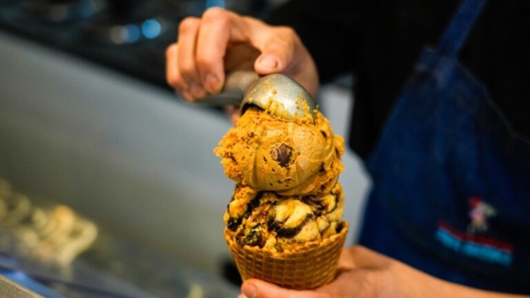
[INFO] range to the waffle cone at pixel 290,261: 0.524 meters.
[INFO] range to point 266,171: 0.510 meters.
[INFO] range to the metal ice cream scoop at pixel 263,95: 0.517 meters.
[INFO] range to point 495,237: 0.688 meters.
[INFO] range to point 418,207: 0.731 meters.
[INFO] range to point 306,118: 0.517 meters.
